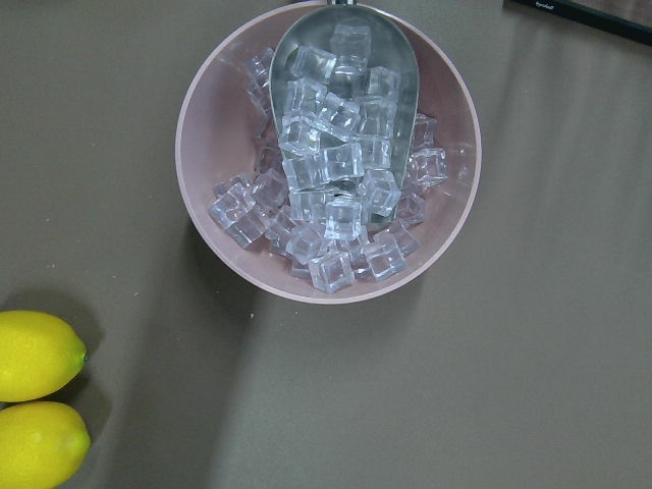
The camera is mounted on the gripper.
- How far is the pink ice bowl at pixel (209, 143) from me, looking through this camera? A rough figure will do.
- The z-distance from the camera to the pink ice bowl at pixel (209, 143) is 13 inches.
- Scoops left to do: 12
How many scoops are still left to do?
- 12 scoops
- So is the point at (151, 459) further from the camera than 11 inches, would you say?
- yes
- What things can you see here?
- Pink bowl, clear ice cubes, metal scoop, two lemons, part of a black object
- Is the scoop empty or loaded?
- Loaded with ice cubes
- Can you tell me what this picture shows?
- A round pink bowl of clear ice cubes with a metal scoop in it sits on a grey-brown surface, with two yellow lemons at the left and part of a black object at the top right.
